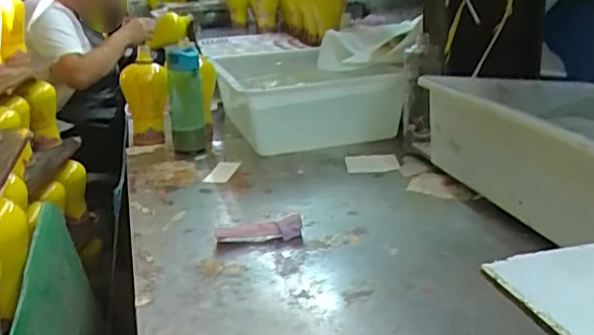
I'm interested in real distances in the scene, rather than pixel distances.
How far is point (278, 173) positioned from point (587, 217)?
20.58 inches

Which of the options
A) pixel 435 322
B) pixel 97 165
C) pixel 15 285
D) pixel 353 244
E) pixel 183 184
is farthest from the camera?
pixel 97 165

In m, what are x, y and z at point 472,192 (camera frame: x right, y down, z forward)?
(0.293, 0.042, 0.943)

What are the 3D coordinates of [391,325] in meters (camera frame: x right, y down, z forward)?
(0.103, 0.173, 0.616)

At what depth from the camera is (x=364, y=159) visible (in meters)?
1.058

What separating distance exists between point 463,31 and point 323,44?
0.880ft

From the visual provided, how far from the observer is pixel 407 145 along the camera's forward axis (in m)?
1.126

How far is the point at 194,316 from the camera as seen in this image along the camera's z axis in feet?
2.079

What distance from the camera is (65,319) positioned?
78.2 centimetres

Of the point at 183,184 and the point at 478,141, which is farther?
the point at 183,184

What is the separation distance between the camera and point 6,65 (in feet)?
3.401

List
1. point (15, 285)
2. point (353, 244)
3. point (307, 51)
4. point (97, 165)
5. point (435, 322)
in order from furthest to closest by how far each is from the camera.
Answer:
point (97, 165) > point (307, 51) > point (353, 244) > point (15, 285) > point (435, 322)

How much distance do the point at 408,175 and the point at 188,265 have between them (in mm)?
448

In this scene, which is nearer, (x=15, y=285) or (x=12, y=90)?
(x=15, y=285)

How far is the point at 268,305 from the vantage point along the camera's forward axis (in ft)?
2.175

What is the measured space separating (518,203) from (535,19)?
0.537 m

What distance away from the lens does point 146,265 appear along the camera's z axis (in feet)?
2.428

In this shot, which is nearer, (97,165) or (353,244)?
(353,244)

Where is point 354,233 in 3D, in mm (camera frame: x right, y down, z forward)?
(83, 95, 812)

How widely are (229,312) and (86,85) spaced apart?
811mm

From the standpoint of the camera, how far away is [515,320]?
60.2 centimetres

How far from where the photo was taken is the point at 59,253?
32.50 inches

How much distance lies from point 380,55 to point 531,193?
43.8 cm
